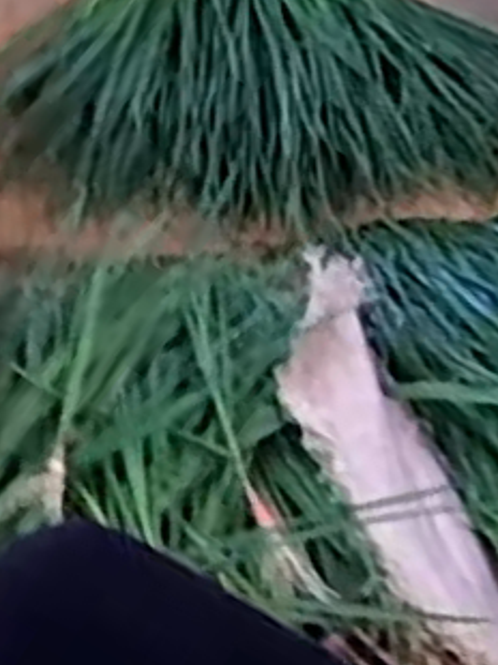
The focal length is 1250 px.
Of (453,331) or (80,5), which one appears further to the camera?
(80,5)

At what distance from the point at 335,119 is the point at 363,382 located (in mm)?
437

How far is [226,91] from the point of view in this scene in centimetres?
139.1

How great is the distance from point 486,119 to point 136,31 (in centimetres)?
43.5

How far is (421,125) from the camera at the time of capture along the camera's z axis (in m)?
1.409

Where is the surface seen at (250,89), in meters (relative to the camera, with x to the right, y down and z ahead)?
(0.001, -0.274, 1.387)

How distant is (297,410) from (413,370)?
171mm

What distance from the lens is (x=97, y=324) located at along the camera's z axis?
1.055 meters

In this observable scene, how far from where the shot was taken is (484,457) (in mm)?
1041

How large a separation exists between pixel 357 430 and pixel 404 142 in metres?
0.524

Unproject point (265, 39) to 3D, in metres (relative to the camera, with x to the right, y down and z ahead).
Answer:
(0.019, -0.340, 1.429)

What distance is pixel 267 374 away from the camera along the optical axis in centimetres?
100.5

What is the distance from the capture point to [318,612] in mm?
837

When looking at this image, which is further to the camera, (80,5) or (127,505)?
(80,5)

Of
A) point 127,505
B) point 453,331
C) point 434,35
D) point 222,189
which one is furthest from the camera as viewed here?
point 434,35

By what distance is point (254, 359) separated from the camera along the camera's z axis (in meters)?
1.014

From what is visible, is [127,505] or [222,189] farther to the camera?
[222,189]

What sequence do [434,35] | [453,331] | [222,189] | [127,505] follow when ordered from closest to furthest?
[127,505], [453,331], [222,189], [434,35]

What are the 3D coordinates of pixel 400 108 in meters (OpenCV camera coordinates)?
(0.173, -0.256, 1.414)

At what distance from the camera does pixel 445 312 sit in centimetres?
116.6

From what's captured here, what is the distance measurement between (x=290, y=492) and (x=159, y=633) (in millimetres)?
369

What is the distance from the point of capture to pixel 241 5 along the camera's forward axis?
148.4 centimetres

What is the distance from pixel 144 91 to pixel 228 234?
0.229 m
